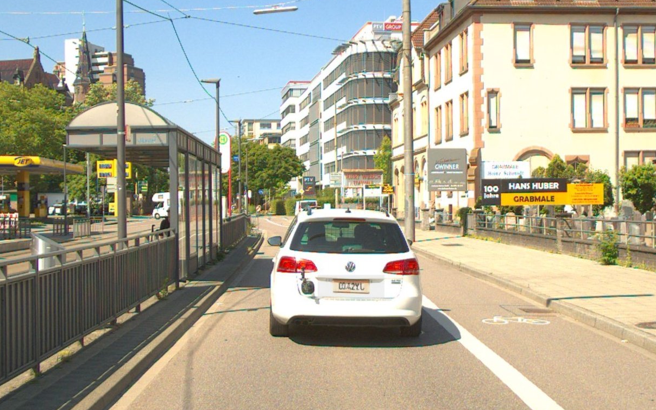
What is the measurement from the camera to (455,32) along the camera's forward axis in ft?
167

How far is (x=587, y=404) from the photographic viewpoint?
6.90 m

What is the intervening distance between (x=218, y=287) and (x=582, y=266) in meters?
8.33

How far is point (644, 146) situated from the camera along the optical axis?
48.6m

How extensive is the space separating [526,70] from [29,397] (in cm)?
4437

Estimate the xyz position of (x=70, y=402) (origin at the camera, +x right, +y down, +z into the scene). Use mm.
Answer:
(-1849, 1352, 6316)

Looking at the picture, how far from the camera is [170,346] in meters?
9.50

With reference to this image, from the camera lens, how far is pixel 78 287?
858 centimetres

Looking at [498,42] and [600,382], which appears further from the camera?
[498,42]

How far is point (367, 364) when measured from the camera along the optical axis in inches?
332

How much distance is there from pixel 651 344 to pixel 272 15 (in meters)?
26.7

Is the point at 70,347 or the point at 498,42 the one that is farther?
the point at 498,42

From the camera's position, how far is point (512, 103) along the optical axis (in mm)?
47314

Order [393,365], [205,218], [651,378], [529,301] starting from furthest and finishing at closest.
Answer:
[205,218]
[529,301]
[393,365]
[651,378]

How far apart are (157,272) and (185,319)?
2.13 metres

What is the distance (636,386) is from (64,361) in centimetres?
501

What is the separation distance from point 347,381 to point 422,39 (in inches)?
2094

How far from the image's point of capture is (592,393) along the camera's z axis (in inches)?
281

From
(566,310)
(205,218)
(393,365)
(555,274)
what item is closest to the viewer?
(393,365)

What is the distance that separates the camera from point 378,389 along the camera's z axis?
24.0 feet

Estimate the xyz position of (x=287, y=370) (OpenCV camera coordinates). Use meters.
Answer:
(-0.38, 1.46, 8.13)

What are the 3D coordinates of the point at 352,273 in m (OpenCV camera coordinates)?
(0.25, 0.65, 8.80)

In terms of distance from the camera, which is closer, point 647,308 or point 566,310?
point 647,308
